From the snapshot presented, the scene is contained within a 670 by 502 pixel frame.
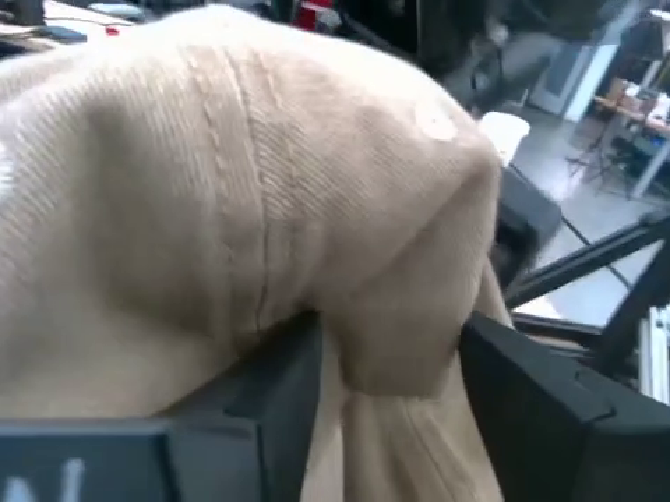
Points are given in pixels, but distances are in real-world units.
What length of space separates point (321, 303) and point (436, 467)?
5.2 cm

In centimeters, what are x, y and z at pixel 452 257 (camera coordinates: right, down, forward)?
(2.6, 0.1, 9.9)

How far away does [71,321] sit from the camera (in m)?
0.084

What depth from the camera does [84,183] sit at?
0.263 ft

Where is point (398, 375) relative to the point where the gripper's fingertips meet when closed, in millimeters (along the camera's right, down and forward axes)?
(1, 11, 2)

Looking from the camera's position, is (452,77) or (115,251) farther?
(452,77)

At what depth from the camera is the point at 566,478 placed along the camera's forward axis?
6.2 cm

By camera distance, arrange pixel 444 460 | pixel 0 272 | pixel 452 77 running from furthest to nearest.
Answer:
pixel 452 77 → pixel 444 460 → pixel 0 272

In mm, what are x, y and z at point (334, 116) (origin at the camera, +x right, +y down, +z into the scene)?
(0, -25, 86)

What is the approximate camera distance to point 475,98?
0.644ft

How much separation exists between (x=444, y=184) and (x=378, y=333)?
0.038 m

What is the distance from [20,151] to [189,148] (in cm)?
2.7

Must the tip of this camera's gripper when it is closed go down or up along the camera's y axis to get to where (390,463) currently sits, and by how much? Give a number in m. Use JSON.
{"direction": "down", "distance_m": 0.035}

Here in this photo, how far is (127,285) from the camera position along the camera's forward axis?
0.289 feet

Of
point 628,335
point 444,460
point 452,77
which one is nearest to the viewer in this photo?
point 444,460

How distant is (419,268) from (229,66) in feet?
0.184

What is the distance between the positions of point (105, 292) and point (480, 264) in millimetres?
79

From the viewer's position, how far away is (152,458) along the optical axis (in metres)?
0.035

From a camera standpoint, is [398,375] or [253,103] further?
[398,375]

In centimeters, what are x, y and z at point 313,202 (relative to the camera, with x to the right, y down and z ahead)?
(-0.4, -0.9, 8.5)

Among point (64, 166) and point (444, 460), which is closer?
point (64, 166)

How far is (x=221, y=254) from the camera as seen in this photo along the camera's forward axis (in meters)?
0.084

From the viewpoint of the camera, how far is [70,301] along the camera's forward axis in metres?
0.083

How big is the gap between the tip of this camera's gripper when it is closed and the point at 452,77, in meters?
0.123

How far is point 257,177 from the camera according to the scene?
82 millimetres

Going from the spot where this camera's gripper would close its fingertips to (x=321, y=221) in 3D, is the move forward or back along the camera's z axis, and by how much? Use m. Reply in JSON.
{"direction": "back", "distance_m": 0.022}
